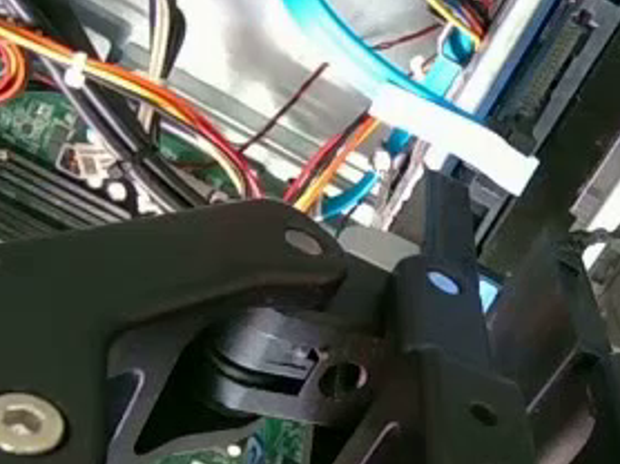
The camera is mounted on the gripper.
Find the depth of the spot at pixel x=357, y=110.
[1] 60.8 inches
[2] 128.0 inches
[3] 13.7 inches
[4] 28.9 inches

[3]

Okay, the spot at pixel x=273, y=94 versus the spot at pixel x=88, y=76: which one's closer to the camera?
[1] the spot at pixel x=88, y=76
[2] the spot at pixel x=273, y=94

[1]

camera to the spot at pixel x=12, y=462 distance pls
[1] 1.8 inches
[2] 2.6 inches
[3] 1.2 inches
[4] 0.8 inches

[2]

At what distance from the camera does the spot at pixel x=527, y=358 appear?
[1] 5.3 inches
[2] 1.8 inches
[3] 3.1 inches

[1]

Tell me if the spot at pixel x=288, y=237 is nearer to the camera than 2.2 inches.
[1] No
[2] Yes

[1]

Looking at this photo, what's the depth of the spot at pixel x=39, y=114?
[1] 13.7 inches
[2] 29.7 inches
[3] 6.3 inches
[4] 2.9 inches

[1]

